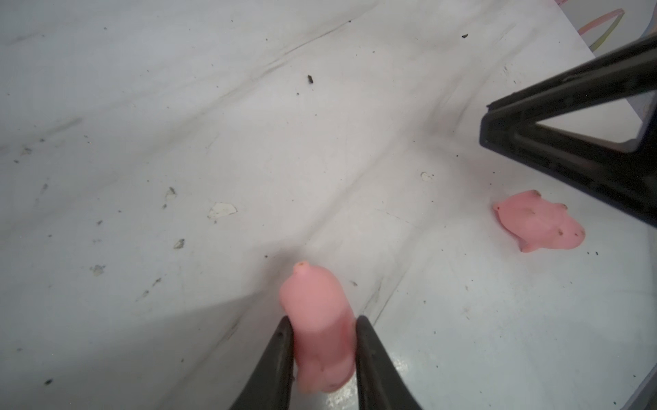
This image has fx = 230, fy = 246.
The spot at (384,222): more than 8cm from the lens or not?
yes
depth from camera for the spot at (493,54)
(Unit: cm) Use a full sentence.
Looking through the camera, the spot at (493,54) is about 26.9cm away.
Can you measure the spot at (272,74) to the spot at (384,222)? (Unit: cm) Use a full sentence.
A straight line from the spot at (272,74) to the spot at (384,222) would be 11.9cm long.
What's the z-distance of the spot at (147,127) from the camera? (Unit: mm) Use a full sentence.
The spot at (147,127) is at a depth of 120mm.
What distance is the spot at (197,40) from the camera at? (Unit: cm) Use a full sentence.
Looking through the camera, the spot at (197,40) is about 14.8cm away.
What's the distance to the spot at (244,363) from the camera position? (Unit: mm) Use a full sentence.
From the viewpoint of this photo, the spot at (244,363) is 100mm away.
